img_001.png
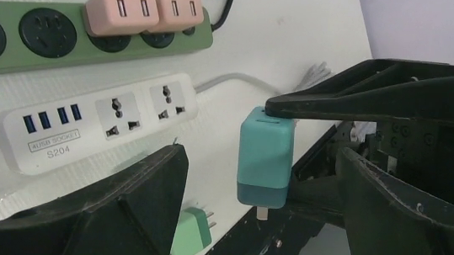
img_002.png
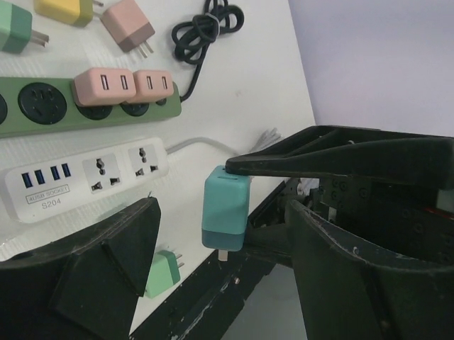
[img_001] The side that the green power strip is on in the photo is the left.
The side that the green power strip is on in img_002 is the left.
